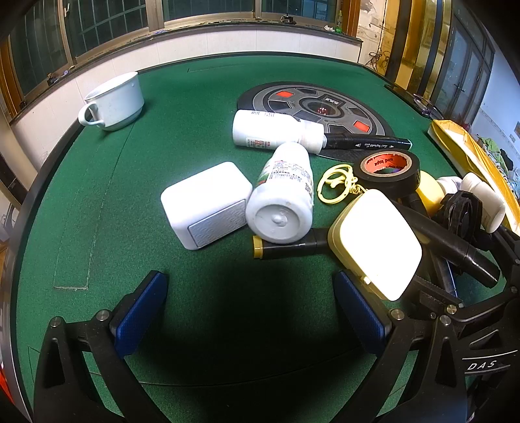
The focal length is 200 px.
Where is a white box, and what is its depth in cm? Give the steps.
Location: (206, 205)
Edge pixels: (170, 224), (252, 185)
Size in the image = sqrt((252 - 170)^2 + (224 - 185)^2) = 91 px
True size ≈ 4.7 cm
Depth = focal length * true size / size in the image = 200 * 4.7 / 91 = 10.3 cm
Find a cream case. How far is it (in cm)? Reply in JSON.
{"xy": [374, 247], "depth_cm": 8.9}
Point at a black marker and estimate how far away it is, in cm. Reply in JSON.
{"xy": [367, 143], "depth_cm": 17.8}
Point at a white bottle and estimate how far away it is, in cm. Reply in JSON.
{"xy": [283, 202], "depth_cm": 9.0}
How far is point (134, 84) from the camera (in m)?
0.187
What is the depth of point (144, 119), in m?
0.223
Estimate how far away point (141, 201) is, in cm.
14.3
